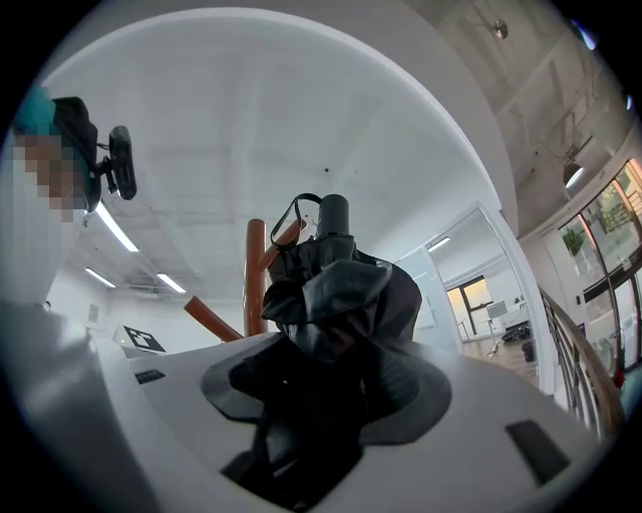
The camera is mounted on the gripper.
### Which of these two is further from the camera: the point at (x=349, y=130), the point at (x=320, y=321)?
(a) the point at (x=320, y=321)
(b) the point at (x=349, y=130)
(b)

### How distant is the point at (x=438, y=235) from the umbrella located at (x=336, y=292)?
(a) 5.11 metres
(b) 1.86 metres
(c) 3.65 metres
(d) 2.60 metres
(d)

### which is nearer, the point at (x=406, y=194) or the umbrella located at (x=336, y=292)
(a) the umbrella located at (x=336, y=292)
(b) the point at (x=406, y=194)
(a)

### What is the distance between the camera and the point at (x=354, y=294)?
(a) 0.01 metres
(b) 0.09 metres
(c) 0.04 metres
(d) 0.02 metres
(b)

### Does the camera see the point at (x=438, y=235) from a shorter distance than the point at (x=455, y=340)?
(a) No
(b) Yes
(a)

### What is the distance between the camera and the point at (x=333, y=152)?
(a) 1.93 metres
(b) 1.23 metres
(a)

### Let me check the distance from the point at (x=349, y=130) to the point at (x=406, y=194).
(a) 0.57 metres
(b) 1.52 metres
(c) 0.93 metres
(b)

